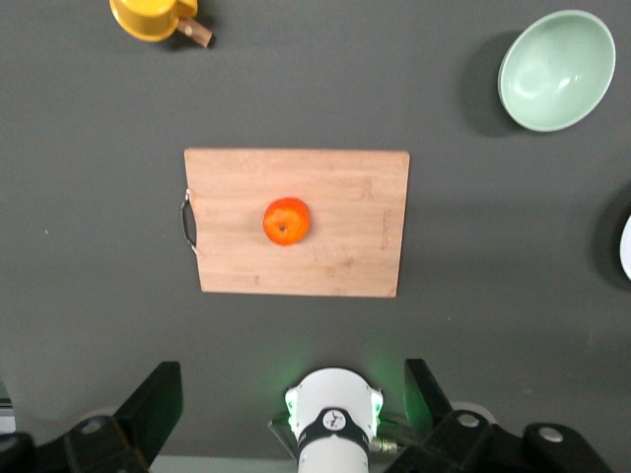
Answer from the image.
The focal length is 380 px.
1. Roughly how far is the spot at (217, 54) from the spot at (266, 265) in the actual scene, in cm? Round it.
Straight line: 32 centimeters.
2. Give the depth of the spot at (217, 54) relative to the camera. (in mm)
Depth: 522 millimeters.
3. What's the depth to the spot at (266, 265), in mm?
Somewhere near 627 millimeters.
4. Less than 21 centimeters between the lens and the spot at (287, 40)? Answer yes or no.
No.
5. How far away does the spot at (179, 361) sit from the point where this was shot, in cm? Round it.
Its depth is about 72 centimeters.
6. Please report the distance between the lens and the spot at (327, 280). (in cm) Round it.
It's roughly 63 centimeters from the lens.
